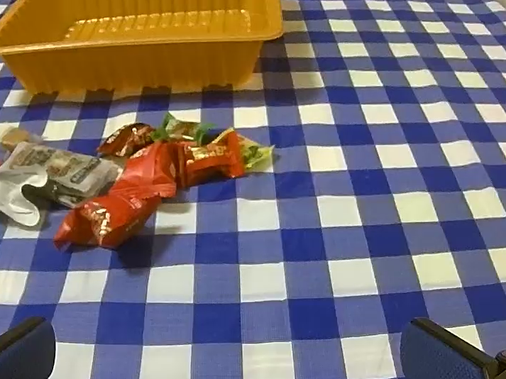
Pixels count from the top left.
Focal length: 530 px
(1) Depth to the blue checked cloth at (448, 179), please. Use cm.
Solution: 37.4
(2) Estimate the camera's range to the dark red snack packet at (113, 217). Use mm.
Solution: 317
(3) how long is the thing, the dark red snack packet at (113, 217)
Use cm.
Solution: 7.5
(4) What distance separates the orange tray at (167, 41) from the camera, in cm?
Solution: 41.6
